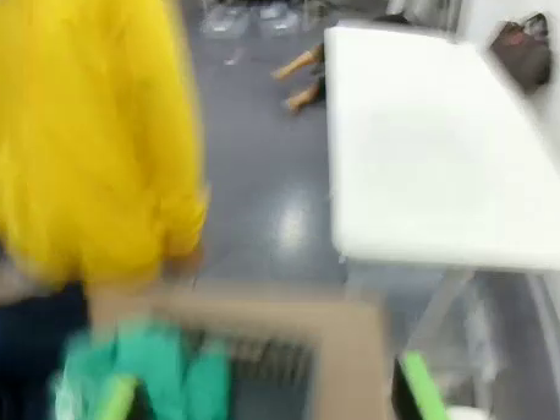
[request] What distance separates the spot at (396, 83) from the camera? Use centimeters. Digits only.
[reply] 110.9
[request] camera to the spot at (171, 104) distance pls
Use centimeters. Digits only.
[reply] 54.2
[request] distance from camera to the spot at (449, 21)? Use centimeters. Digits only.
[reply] 297.5
